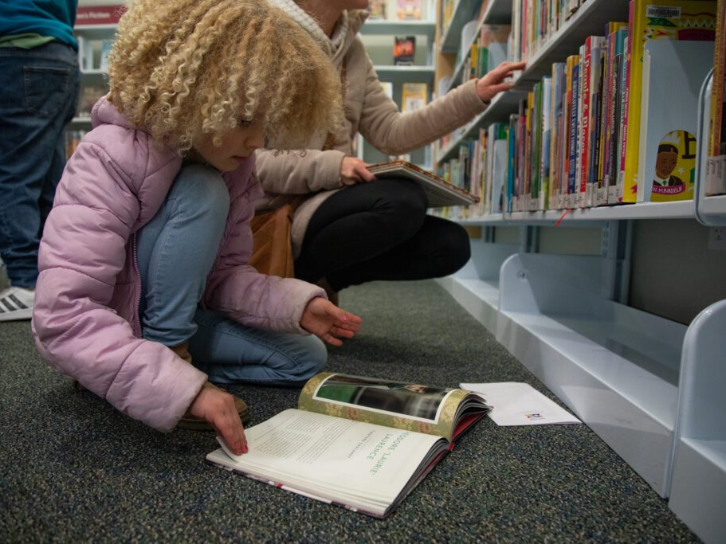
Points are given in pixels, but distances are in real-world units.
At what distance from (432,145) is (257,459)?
283 centimetres

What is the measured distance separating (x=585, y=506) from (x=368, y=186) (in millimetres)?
713

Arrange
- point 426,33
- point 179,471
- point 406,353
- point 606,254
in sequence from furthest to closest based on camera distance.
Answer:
1. point 426,33
2. point 606,254
3. point 406,353
4. point 179,471

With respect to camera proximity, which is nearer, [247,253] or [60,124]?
[247,253]

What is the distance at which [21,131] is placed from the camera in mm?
1403

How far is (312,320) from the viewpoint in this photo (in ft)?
2.69

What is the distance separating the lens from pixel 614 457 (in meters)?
0.67

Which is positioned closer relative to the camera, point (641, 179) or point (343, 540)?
point (343, 540)

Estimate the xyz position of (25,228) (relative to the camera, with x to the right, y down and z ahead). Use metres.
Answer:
(-0.97, -0.12, 1.46)

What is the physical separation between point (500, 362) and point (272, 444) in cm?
64

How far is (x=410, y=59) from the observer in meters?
3.28

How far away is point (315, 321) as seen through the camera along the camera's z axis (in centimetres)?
82

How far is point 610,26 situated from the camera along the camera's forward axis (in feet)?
2.79

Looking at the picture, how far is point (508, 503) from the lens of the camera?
0.55 m

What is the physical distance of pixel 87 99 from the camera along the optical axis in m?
3.36

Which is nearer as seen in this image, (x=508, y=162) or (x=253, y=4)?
(x=253, y=4)

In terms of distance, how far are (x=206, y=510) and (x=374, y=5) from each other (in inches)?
128

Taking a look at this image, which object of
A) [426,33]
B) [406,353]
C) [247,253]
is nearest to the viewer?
[247,253]

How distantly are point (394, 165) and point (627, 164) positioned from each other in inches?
16.5

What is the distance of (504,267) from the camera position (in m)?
1.33

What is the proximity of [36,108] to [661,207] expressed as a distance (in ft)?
5.02

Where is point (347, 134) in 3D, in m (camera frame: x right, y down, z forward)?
(-0.04, -0.33, 1.26)

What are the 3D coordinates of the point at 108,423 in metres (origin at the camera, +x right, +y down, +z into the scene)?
(-0.36, 0.21, 0.72)
